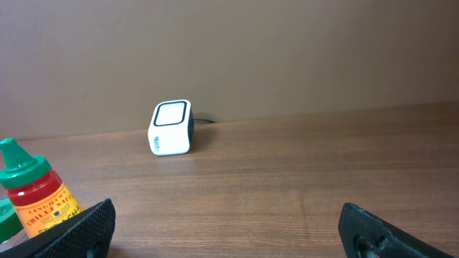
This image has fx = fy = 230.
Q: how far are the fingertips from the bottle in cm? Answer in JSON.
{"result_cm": 23.5}

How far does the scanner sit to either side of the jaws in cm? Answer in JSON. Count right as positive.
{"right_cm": -12.3}

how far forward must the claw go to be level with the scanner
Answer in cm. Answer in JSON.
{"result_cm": 38.6}

